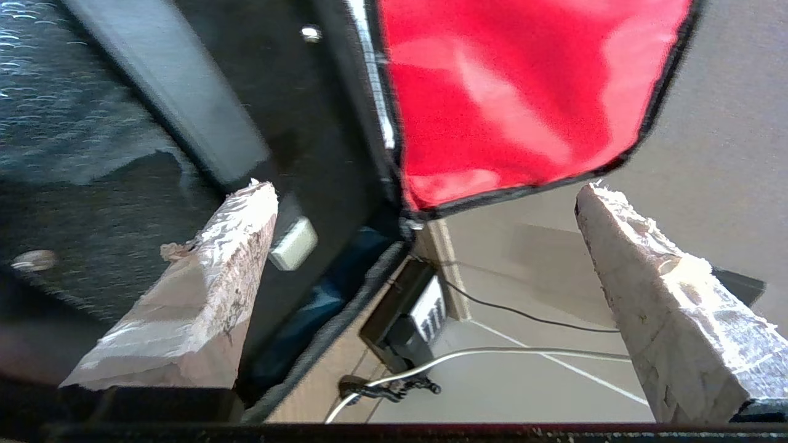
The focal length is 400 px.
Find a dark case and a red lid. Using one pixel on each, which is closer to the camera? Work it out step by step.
Dark case: pixel (74, 122), depth ~ 13.8 cm
Red lid: pixel (511, 91), depth ~ 25.3 cm
Comparison: 13.8 < 25.3
Closer: dark case
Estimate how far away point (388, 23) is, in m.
0.221
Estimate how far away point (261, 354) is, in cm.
25.2
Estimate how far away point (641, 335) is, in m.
0.090
